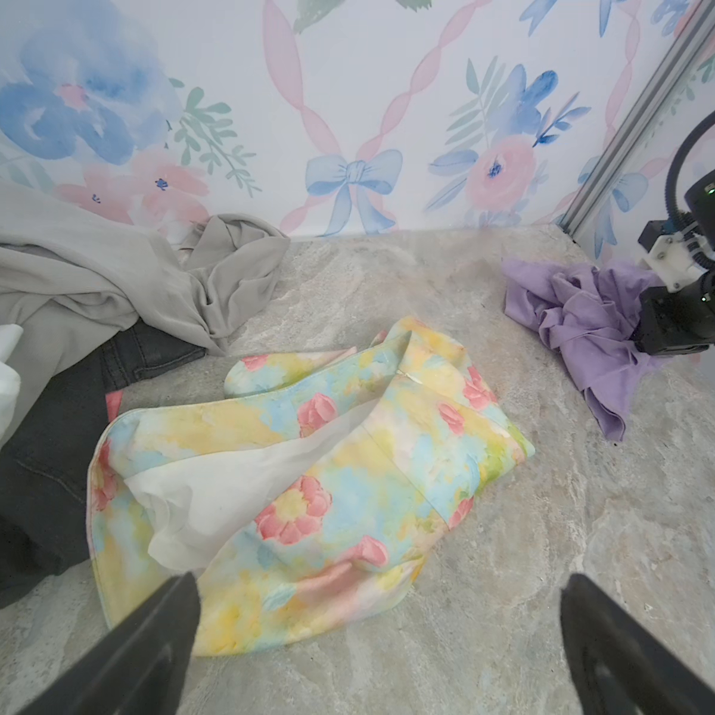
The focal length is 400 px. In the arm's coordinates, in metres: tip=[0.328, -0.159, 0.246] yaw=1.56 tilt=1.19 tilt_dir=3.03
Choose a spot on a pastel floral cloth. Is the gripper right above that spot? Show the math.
Pastel floral cloth: pixel (325, 559)
Going straight down, the gripper lands at: (290, 691)
Offset right in the picture: about 0.010 m
Offset up in the picture: about 0.060 m
Picture right, in the arm's axes = (cos(yaw), sin(yaw)) = (cos(1.56), sin(1.56)) = (0.011, 1.000)
Picture up, in the arm's axes = (-sin(yaw), cos(yaw)) = (-1.000, 0.011)
Move = offset right * picture right + offset up * picture up = 0.010 * (0.011, 1.000) + 0.060 * (-1.000, 0.011) = (-0.060, 0.011) m
New position = tip + move = (0.328, -0.159) + (-0.060, 0.011) = (0.268, -0.148) m
Distance to move = sqrt((-0.060)^2 + 0.011^2) = 0.061 m
Lined up (within 0.02 m)? 0.061 >= 0.02, so no
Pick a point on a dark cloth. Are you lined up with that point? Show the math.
Dark cloth: pixel (19, 542)
Going straight down, the gripper lands at: (290, 691)
Offset right in the picture: about -0.179 m
Offset up in the picture: about 0.066 m
Picture right, in the arm's axes = (cos(yaw), sin(yaw)) = (cos(1.56), sin(1.56)) = (0.011, 1.000)
Picture up, in the arm's axes = (-sin(yaw), cos(yaw)) = (-1.000, 0.011)
Move = offset right * picture right + offset up * picture up = -0.179 * (0.011, 1.000) + 0.066 * (-1.000, 0.011) = (-0.068, -0.178) m
New position = tip + move = (0.328, -0.159) + (-0.068, -0.178) = (0.260, -0.337) m
Distance to move = sqrt((-0.068)^2 + (-0.178)^2) = 0.191 m
Lined up (within 0.02 m)? 0.191 >= 0.02, so no
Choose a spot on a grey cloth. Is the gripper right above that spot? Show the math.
Grey cloth: pixel (67, 271)
Going straight down, the gripper lands at: (290, 691)
Offset right in the picture: about -0.188 m
Offset up in the picture: about 0.205 m
Picture right, in the arm's axes = (cos(yaw), sin(yaw)) = (cos(1.56), sin(1.56)) = (0.011, 1.000)
Picture up, in the arm's axes = (-sin(yaw), cos(yaw)) = (-1.000, 0.011)
Move = offset right * picture right + offset up * picture up = -0.188 * (0.011, 1.000) + 0.205 * (-1.000, 0.011) = (-0.207, -0.186) m
New position = tip + move = (0.328, -0.159) + (-0.207, -0.186) = (0.121, -0.345) m
Distance to move = sqrt((-0.207)^2 + (-0.186)^2) = 0.278 m
Lined up (within 0.02 m)? 0.278 >= 0.02, so no
